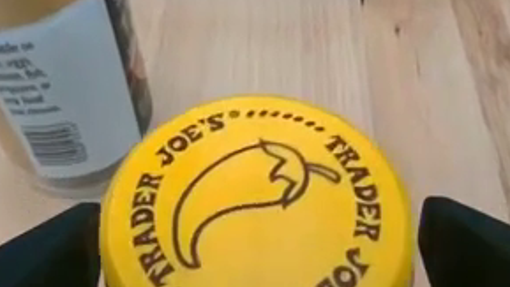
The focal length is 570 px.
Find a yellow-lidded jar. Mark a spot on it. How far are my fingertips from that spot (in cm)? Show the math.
Where the fingertips would meet: pixel (271, 226), depth ≈ 11.0 cm
Yellow-lidded jar: pixel (258, 242), depth ≈ 8.1 cm
Ahead = object depth - fingertip depth = 8.1 - 11.0 = -2.9 cm
Right of the fingertips ≈ -0.4 cm
Down from the fingertips ≈ -0.3 cm
Distance = √(ahead² + right² + down²) = √((-2.9)² + (-0.4)² + (-0.3)²) = 2.9 cm
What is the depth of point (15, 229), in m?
0.207
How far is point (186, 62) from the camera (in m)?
0.252
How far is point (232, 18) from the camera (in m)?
0.267
